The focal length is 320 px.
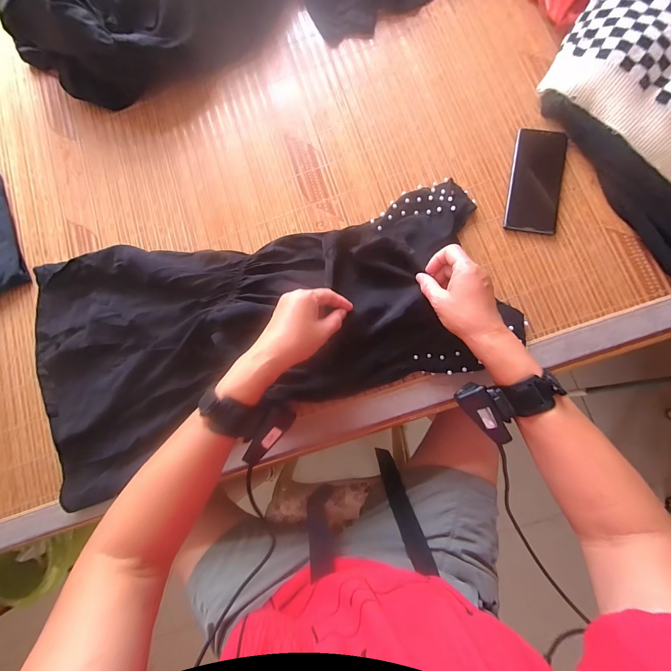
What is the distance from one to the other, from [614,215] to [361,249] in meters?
0.372

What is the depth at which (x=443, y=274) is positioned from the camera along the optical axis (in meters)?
0.409

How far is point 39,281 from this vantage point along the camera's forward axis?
0.518m

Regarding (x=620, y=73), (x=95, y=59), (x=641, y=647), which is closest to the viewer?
(x=641, y=647)

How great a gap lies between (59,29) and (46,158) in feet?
0.657

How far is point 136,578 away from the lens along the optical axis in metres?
0.265

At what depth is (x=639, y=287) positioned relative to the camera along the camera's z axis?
439 millimetres

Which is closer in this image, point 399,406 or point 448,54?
point 399,406

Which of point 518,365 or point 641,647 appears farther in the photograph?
point 518,365

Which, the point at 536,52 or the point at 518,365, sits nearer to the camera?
the point at 518,365

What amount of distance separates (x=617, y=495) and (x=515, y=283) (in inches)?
10.95

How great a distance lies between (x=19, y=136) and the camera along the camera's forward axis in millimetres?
591

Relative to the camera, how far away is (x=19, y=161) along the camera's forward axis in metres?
0.581

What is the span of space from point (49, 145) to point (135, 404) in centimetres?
51.4

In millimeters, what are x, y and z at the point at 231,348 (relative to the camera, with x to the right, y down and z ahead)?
(-141, 18, 430)

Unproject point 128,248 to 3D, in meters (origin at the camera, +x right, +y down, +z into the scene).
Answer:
(-0.323, -0.136, 0.496)

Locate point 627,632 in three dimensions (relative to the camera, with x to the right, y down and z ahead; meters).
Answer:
(0.189, 0.192, 0.205)

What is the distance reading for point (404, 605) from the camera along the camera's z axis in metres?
0.275

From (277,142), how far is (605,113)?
19.13 inches

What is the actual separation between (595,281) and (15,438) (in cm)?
90.1

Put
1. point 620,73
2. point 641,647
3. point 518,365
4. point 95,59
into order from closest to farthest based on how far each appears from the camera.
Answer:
point 641,647
point 518,365
point 620,73
point 95,59

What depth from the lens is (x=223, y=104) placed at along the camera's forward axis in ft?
1.804

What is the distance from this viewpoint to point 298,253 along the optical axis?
1.533 ft
